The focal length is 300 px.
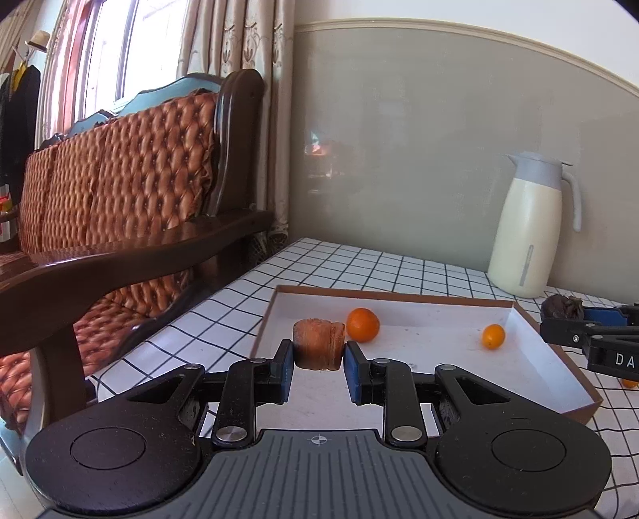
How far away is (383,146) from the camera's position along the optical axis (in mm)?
631

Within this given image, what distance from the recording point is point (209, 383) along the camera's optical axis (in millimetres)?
89

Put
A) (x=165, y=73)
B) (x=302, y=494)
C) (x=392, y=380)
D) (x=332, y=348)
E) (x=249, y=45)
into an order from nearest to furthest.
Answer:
1. (x=302, y=494)
2. (x=392, y=380)
3. (x=332, y=348)
4. (x=249, y=45)
5. (x=165, y=73)

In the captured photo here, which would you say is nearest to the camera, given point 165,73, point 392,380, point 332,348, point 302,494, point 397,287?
point 302,494

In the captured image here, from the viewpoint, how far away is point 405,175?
25.05 inches

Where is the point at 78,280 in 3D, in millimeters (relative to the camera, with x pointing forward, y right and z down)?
(258, -272, 6)

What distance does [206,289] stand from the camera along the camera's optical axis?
1.985 feet

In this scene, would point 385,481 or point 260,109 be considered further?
point 260,109

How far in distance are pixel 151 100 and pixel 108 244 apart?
1.894 feet

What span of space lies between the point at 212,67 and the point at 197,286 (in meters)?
0.564

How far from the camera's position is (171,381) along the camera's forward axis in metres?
0.082

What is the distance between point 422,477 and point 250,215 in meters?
0.611

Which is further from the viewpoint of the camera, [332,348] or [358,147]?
[358,147]

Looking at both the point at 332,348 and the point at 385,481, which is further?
the point at 332,348

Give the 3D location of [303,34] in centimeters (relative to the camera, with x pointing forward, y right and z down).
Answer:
(58.2, -3.9, -62.1)

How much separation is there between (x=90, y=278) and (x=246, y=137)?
0.472 metres

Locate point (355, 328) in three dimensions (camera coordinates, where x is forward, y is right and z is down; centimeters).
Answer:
(33.3, 4.1, 5.9)

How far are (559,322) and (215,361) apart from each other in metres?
0.322

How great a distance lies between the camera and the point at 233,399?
0.075 metres

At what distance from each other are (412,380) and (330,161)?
0.676 meters

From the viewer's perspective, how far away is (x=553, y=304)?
0.181m

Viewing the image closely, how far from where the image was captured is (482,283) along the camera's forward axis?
0.543 metres

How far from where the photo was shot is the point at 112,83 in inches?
38.68
